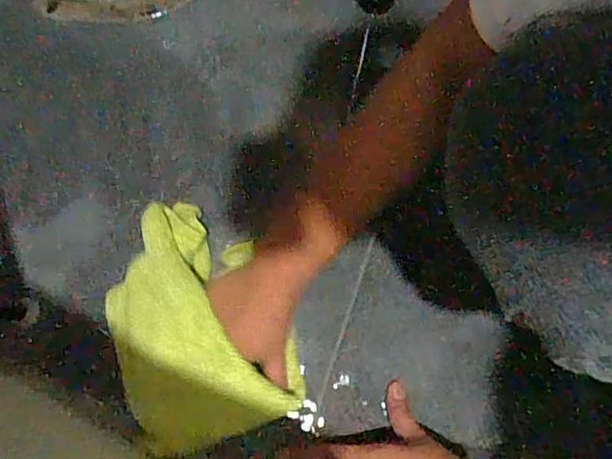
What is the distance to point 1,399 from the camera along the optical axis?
43.2cm

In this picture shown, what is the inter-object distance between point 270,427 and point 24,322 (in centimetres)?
24.1

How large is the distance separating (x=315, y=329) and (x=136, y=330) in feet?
0.53

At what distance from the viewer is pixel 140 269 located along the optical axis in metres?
0.47

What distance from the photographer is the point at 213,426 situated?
453mm

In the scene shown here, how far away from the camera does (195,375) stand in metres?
0.44

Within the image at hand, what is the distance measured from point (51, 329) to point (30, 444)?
100 millimetres

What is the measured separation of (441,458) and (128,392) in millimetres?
264

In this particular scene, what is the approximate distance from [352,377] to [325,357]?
29mm

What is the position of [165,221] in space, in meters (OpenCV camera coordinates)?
(-0.133, -0.008, 0.480)

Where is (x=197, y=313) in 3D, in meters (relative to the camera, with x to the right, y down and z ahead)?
(-0.091, 0.070, 0.438)

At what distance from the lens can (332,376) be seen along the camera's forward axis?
1.610 feet

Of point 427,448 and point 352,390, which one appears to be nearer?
point 427,448

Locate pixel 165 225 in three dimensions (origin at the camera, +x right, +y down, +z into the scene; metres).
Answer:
(-0.132, -0.004, 0.477)

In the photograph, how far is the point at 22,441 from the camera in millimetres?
414

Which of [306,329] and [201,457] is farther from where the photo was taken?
[306,329]

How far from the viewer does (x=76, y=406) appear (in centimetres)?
44.8

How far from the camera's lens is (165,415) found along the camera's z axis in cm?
45.5

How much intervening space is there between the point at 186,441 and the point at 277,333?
120 mm

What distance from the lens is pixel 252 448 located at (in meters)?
0.45

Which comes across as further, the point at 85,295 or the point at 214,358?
the point at 85,295
